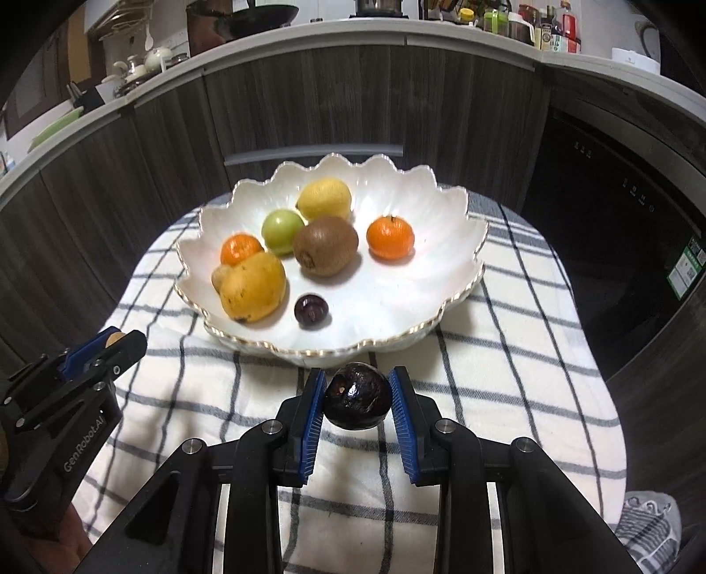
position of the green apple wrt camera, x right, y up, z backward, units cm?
(-7.5, 7.3, -25.9)

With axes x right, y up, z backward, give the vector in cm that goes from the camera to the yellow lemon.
(-3.4, 11.3, -27.9)

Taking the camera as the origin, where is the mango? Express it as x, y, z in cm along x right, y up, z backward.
(-8.0, 1.3, -19.8)

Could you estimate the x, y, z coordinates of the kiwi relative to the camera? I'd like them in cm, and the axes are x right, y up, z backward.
(-2.7, 5.0, -22.9)

